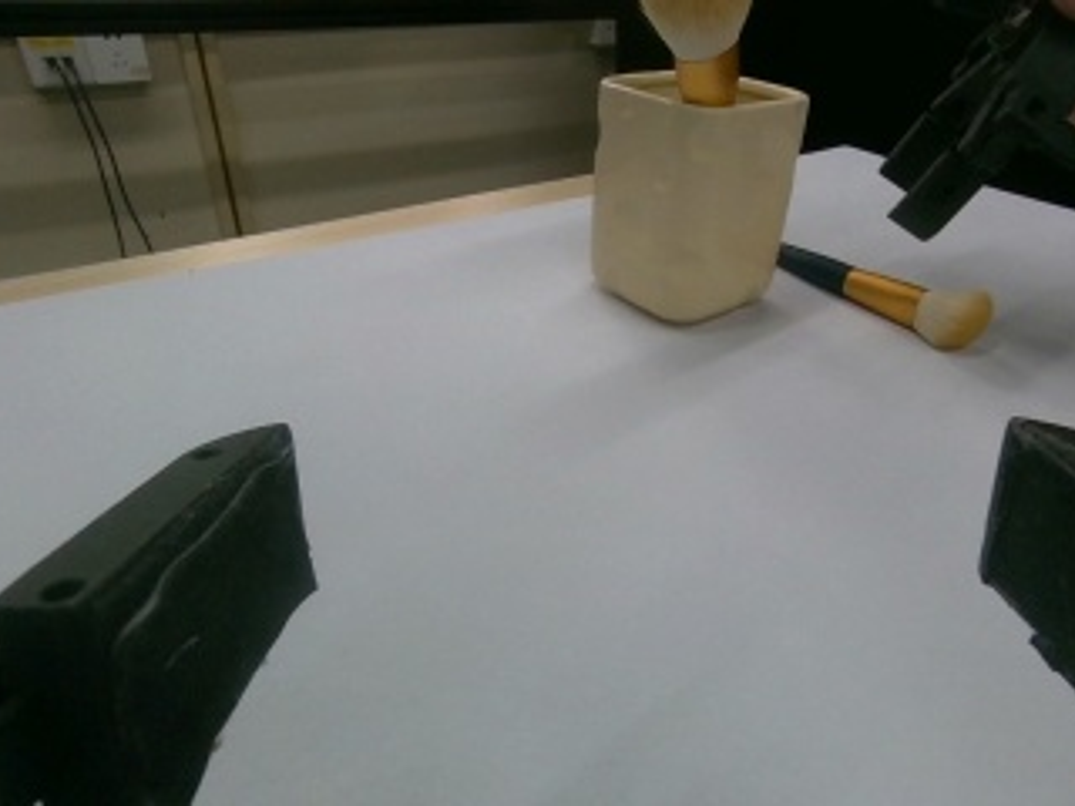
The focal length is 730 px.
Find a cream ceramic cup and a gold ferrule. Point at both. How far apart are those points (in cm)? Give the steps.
Cream ceramic cup: pixel (693, 159), depth ≈ 32.5 cm
Gold ferrule: pixel (707, 75), depth ≈ 30.4 cm
Difference across the image ≈ 2.9 cm
Depth difference = 32.5 − 30.4 = 2.1 cm
Total distance = √(difference across the image² + depth difference²) = √(2.9² + 2.1²) = 3.6 cm
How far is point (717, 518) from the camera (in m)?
0.26
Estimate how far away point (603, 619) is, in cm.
21.7
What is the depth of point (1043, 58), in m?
0.31
